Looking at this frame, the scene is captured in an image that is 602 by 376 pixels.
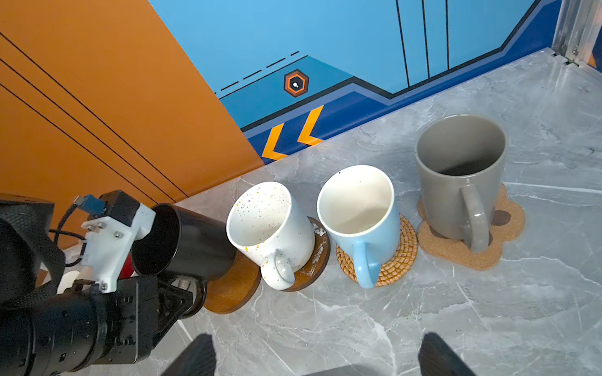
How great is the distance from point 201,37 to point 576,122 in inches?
21.13

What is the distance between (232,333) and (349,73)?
42.6 centimetres

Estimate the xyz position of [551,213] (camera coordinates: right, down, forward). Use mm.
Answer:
(285, 27, 287)

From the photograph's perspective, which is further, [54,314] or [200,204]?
[200,204]

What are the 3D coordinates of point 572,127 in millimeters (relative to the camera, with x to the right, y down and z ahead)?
(359, -75, 332)

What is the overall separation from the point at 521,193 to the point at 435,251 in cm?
12.7

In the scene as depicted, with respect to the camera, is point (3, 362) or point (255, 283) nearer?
point (3, 362)

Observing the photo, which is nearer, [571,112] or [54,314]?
[54,314]

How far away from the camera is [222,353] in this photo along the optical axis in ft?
1.198

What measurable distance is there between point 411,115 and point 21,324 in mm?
516

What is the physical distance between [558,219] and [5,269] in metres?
0.477

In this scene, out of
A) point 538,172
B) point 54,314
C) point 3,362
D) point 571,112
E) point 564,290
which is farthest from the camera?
point 571,112

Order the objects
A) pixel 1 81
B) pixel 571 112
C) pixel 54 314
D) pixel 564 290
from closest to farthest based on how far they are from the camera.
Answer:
pixel 54 314
pixel 564 290
pixel 571 112
pixel 1 81

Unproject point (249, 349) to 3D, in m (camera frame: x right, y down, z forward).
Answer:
(-0.066, 0.196, 0.352)

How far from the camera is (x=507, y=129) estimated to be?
14.62 inches

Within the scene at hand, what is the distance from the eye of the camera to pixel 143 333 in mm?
241

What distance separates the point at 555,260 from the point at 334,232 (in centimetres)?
23.2

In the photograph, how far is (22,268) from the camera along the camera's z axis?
0.607 ft

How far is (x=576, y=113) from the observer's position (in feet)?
1.117

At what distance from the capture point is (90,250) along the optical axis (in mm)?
265

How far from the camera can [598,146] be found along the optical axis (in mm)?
305

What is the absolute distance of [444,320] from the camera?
0.274 m

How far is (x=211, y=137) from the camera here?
54.3cm
